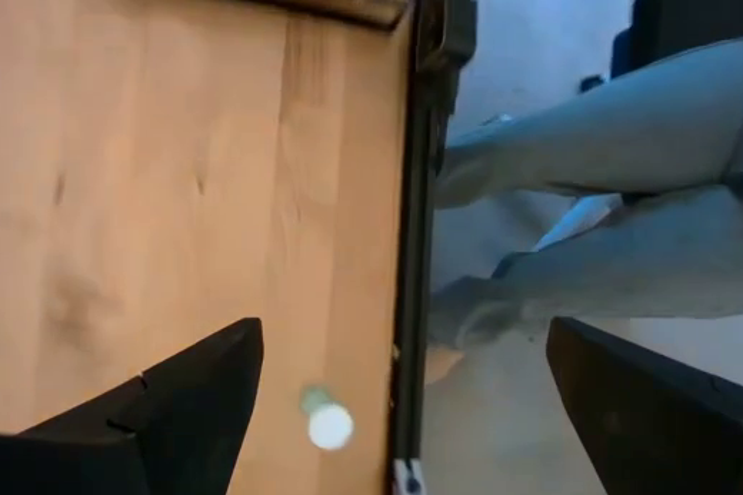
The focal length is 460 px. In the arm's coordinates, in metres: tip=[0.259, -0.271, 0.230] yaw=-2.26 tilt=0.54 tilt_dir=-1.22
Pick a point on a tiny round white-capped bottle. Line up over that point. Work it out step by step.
Tiny round white-capped bottle: at (326, 424)
Spot straight below the gripper: (281, 323)
Offset right in the image ≈ 0.021 m
Offset up in the image ≈ -0.060 m
Image right, in the arm's axes = (cos(yaw), sin(yaw)) = (cos(-2.26), sin(-2.26)) = (-0.636, -0.772)
Image up, in the arm's axes = (-sin(yaw), cos(yaw)) = (0.772, -0.636)
Move = offset right · image right + offset up · image up = 0.021 · (-0.636, -0.772) + (-0.060) · (0.772, -0.636) = (-0.060, 0.022) m
Target = tip + move = (0.259, -0.271) + (-0.060, 0.022) = (0.199, -0.249) m
Distance to move = √((-0.060)² + 0.022²) = 0.064 m
Lined up before the move (within 0.02 m)? 0.064 ≥ 0.02, so no
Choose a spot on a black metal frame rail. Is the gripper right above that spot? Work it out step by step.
Black metal frame rail: at (416, 272)
Spot straight below the gripper: (281, 323)
Offset right in the image ≈ 0.103 m
Offset up in the image ≈ 0.038 m
Image right, in the arm's axes = (cos(yaw), sin(yaw)) = (cos(-2.26), sin(-2.26)) = (-0.636, -0.772)
Image up, in the arm's axes = (-sin(yaw), cos(yaw)) = (0.772, -0.636)
Move = offset right · image right + offset up · image up = 0.103 · (-0.636, -0.772) + 0.038 · (0.772, -0.636) = (-0.036, -0.104) m
Target = tip + move = (0.259, -0.271) + (-0.036, -0.104) = (0.223, -0.375) m
Distance to move = √((-0.036)² + (-0.104)²) = 0.110 m
Lined up (within 0.02 m)? 0.110 ≥ 0.02, so no
